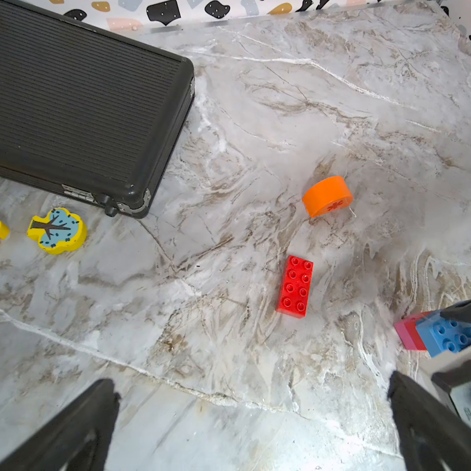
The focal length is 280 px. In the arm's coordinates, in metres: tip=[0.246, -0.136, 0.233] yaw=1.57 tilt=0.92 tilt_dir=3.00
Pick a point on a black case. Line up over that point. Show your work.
Black case: pixel (17, 91)
Spot straight below the gripper: (216, 378)
Offset right in the image ≈ -0.239 m
Offset up in the image ≈ 0.274 m
Image right, in the arm's axes = (cos(yaw), sin(yaw)) = (cos(1.57), sin(1.57)) = (0.001, 1.000)
Image up, in the arm's axes = (-sin(yaw), cos(yaw)) = (-1.000, 0.001)
Move = offset right × image right + offset up × image up = -0.239 × (0.001, 1.000) + 0.274 × (-1.000, 0.001) = (-0.274, -0.239) m
Target = tip + move = (0.246, -0.136) + (-0.274, -0.239) = (-0.028, -0.375) m
Distance to move = √((-0.274)² + (-0.239)²) = 0.364 m
Lined up to begin with (within 0.02 m)? 0.364 ≥ 0.02, so no
